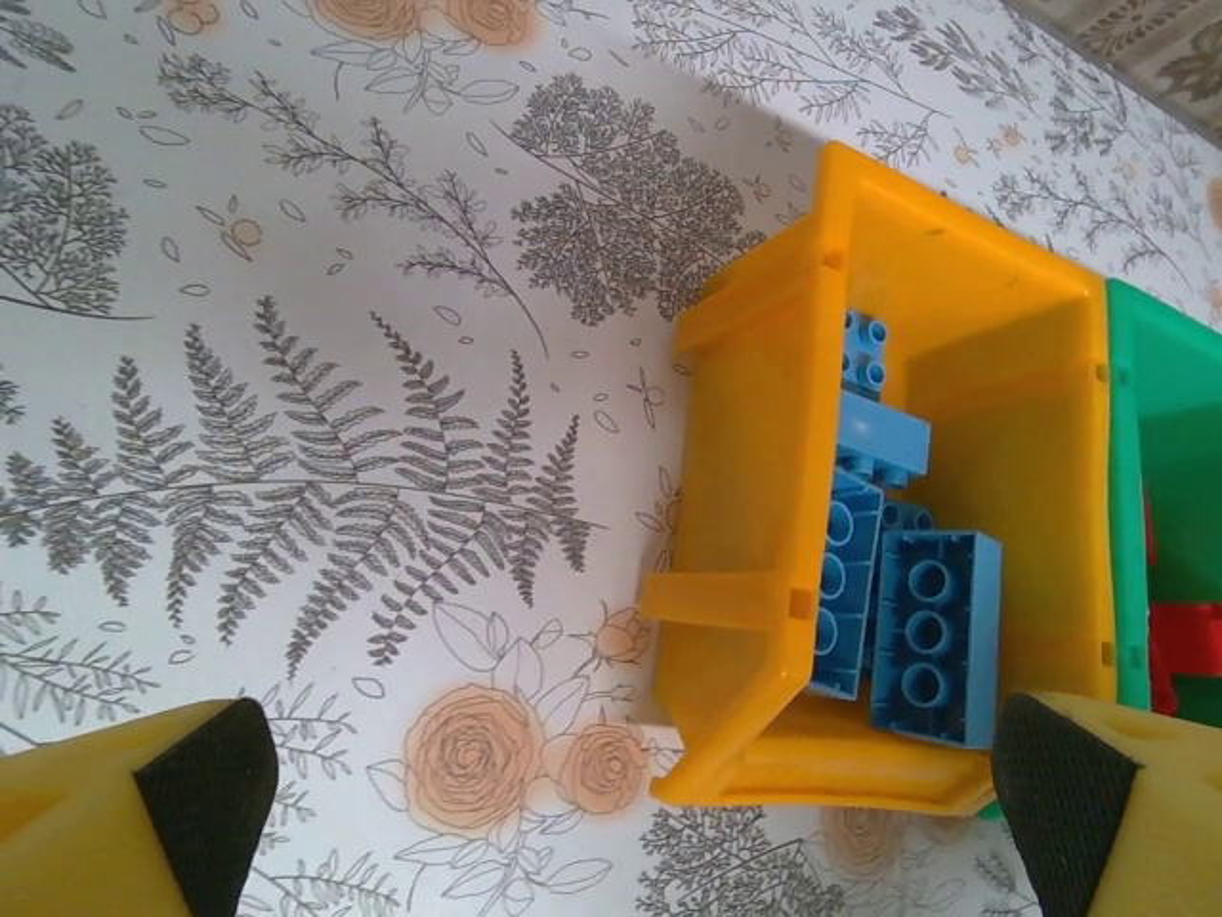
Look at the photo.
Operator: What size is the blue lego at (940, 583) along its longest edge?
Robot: 6.3 cm
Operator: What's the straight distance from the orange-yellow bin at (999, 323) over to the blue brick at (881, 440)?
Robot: 6.4 cm
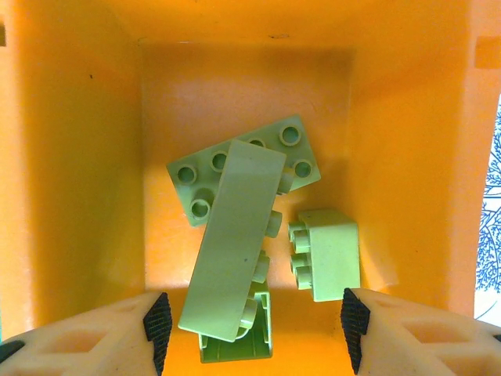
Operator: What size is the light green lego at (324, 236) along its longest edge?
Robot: 4.0 cm
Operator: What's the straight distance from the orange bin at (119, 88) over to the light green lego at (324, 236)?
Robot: 9.9 cm
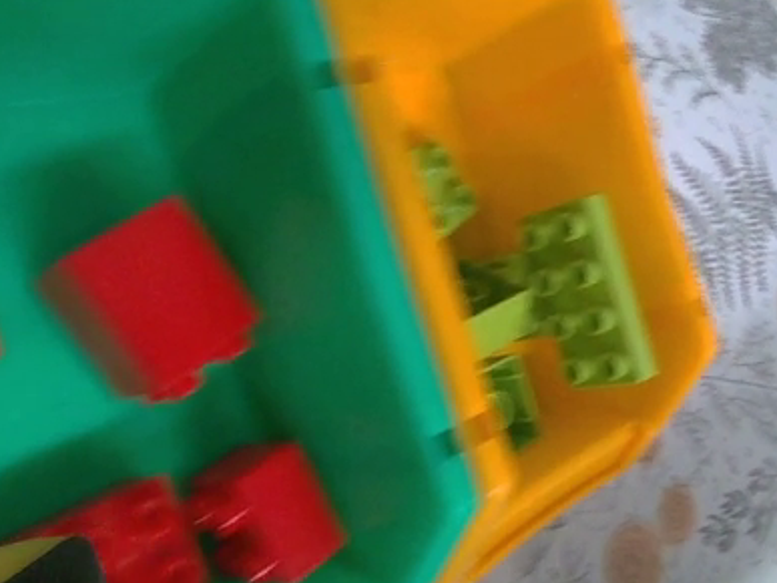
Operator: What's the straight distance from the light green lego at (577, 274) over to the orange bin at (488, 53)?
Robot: 8.9 cm
